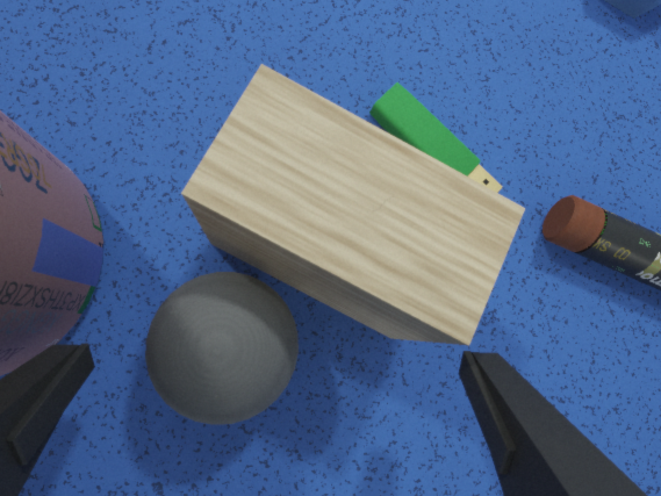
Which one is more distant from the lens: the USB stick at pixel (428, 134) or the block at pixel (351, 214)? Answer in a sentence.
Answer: Checking the USB stick at pixel (428, 134) against the block at pixel (351, 214), the farther from the camera turns out to be the USB stick.
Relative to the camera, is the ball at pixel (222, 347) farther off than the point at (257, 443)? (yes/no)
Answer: no
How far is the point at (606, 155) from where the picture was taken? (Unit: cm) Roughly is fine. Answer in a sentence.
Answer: Along the camera's viewing axis, the point at (606, 155) is 17 cm out.
